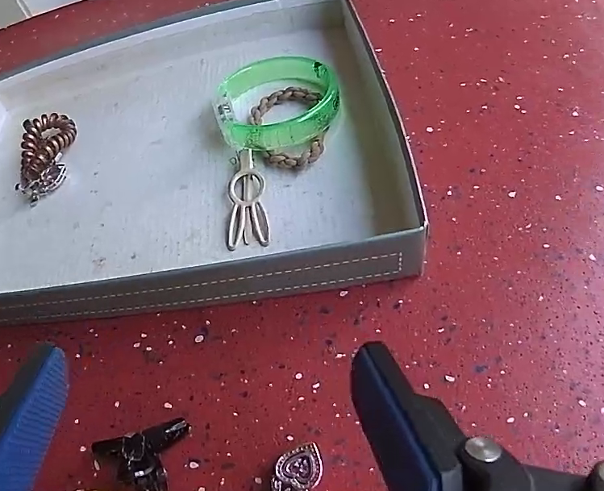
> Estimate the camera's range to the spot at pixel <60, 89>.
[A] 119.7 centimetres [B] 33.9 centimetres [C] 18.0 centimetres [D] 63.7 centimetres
B
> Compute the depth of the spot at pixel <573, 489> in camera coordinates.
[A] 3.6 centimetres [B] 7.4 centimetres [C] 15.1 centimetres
B
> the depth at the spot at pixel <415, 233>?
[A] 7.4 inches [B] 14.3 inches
A
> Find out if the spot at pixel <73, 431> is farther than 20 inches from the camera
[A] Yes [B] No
B
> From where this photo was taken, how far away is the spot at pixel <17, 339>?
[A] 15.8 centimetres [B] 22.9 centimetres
B
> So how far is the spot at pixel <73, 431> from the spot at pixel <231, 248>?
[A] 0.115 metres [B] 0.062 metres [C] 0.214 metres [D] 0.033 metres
A
